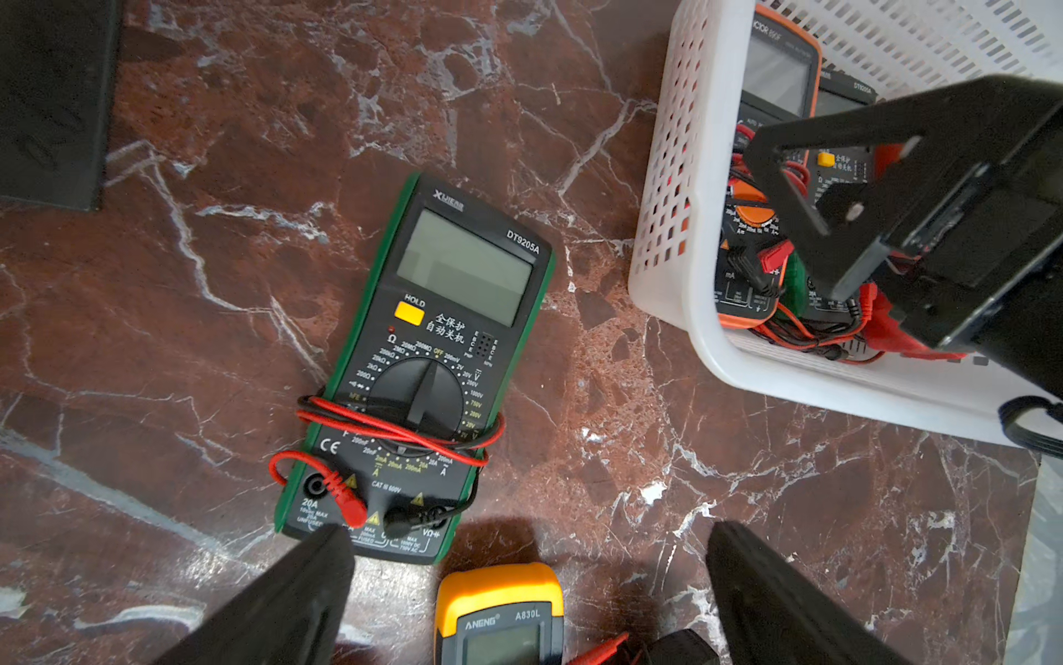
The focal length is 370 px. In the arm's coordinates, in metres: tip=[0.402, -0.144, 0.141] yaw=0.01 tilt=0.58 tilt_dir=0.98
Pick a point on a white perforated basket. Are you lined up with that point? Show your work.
White perforated basket: at (913, 47)
Where the gripper would land: (463, 442)
Offset right in the image ≈ 0.308 m
Offset up in the image ≈ 0.232 m
Image right, in the arm's axes = (cos(yaw), sin(yaw)) = (cos(0.01), sin(0.01)) = (1.000, 0.010)
Image up, in the arm's axes = (-sin(yaw), cos(yaw)) = (-0.010, 1.000)
Move = offset right × image right + offset up × image up = 0.308 × (1.000, 0.010) + 0.232 × (-0.010, 1.000) = (0.306, 0.235) m
Goal = tip + move = (0.402, -0.144) + (0.306, 0.235) = (0.708, 0.091) m
Distance to move = √(0.306² + 0.235²) = 0.386 m
Lined up (within 0.02 m)? 0.386 ≥ 0.02, so no
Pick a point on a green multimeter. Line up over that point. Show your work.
Green multimeter: at (463, 269)
Where the gripper would land: (463, 442)
Offset right in the image ≈ 0.002 m
Offset up in the image ≈ 0.080 m
Image right, in the arm's axes = (cos(yaw), sin(yaw)) = (cos(0.01), sin(0.01)) = (1.000, 0.010)
Image up, in the arm's axes = (-sin(yaw), cos(yaw)) = (-0.010, 1.000)
Move = offset right × image right + offset up × image up = 0.002 × (1.000, 0.010) + 0.080 × (-0.010, 1.000) = (0.001, 0.080) m
Goal = tip + move = (0.402, -0.144) + (0.001, 0.080) = (0.403, -0.064) m
Distance to move = √(0.001² + 0.080²) = 0.080 m
Lined up before moving (within 0.02 m)? 0.080 ≥ 0.02, so no
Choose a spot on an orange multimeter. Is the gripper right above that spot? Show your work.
Orange multimeter: at (784, 56)
Where the gripper would land: (463, 442)
Offset right in the image ≈ 0.192 m
Offset up in the image ≈ 0.205 m
Image right, in the arm's axes = (cos(yaw), sin(yaw)) = (cos(0.01), sin(0.01)) = (1.000, 0.010)
Image up, in the arm's axes = (-sin(yaw), cos(yaw)) = (-0.010, 1.000)
Move = offset right × image right + offset up × image up = 0.192 × (1.000, 0.010) + 0.205 × (-0.010, 1.000) = (0.190, 0.207) m
Goal = tip + move = (0.402, -0.144) + (0.190, 0.207) = (0.592, 0.063) m
Distance to move = √(0.190² + 0.207²) = 0.281 m
Lined up (within 0.02 m)? 0.281 ≥ 0.02, so no
